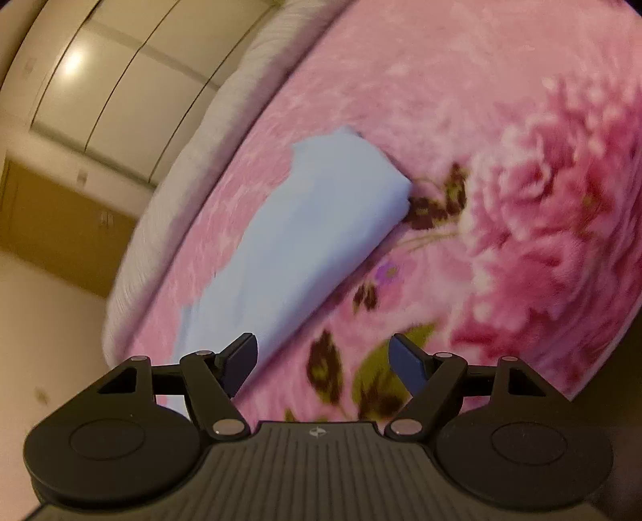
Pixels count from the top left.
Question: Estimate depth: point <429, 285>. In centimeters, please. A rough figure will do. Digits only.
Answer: 19

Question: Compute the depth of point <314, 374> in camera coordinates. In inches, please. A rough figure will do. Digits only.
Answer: 9

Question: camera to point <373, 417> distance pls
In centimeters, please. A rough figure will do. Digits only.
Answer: 18

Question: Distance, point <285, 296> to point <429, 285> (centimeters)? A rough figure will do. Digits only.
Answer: 13

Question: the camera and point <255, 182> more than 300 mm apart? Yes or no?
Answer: Yes.

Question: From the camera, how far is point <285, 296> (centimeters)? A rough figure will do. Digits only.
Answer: 26

